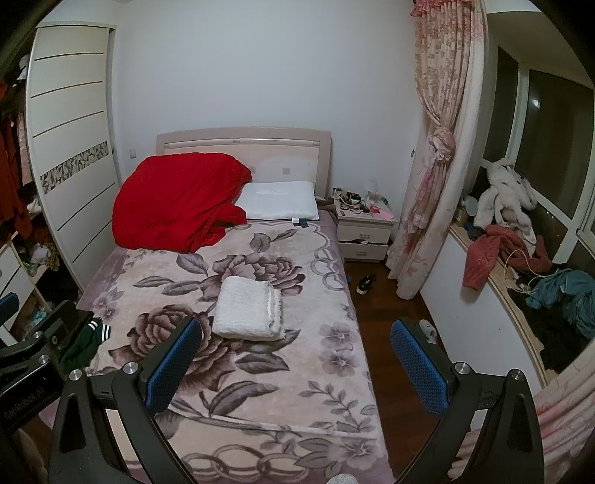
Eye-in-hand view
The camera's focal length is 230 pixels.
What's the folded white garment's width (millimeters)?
243
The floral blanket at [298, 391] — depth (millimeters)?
641
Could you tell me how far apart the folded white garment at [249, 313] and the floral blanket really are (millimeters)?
313
